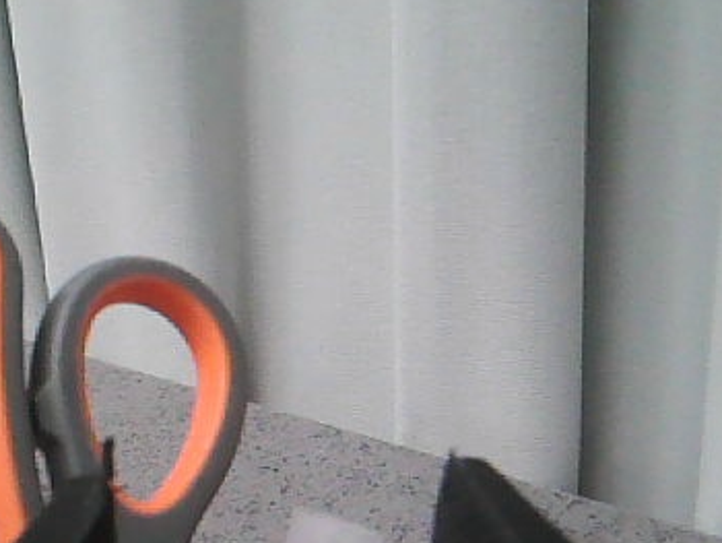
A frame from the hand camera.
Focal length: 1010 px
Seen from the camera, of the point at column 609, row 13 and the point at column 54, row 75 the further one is the point at column 54, row 75.
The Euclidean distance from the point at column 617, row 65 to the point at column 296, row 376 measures 197 mm.
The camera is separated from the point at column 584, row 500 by 379 mm.
